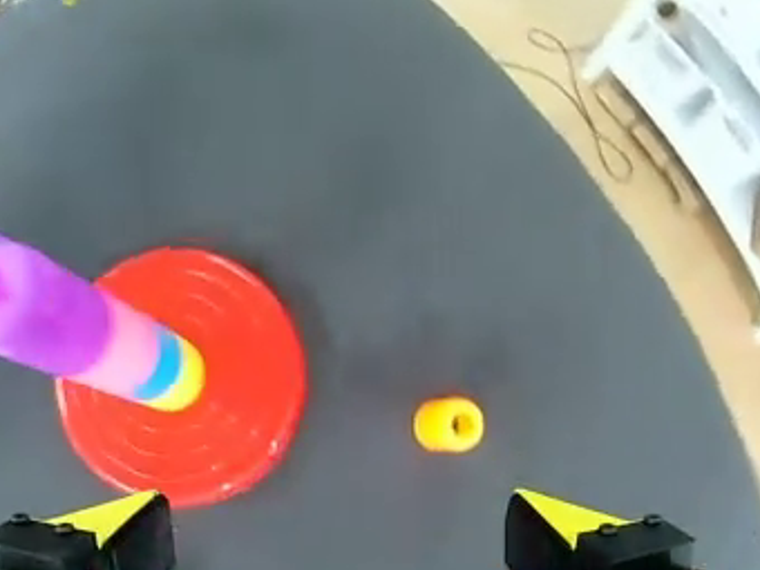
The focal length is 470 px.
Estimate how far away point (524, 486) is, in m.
0.308
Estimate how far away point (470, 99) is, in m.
0.365
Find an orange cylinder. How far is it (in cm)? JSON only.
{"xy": [450, 423], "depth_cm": 26.3}
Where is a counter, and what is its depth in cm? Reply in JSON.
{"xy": [343, 106], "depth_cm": 35.2}
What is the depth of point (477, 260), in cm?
33.7
